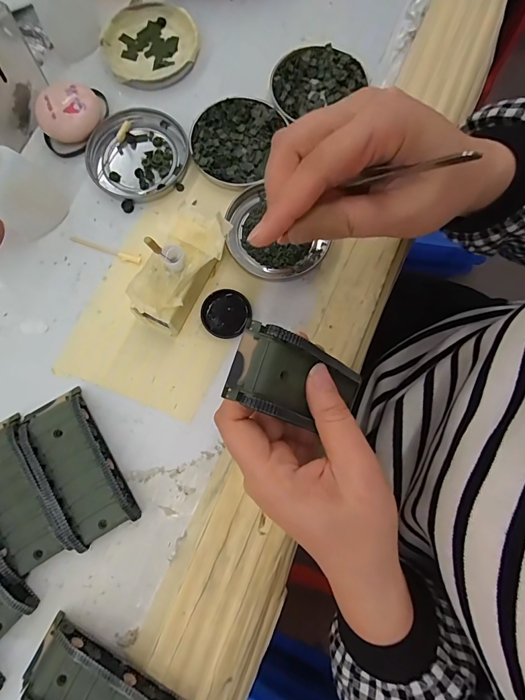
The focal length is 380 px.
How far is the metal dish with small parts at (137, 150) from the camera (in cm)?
30.2
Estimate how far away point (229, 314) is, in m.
0.273
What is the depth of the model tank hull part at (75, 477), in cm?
25.2
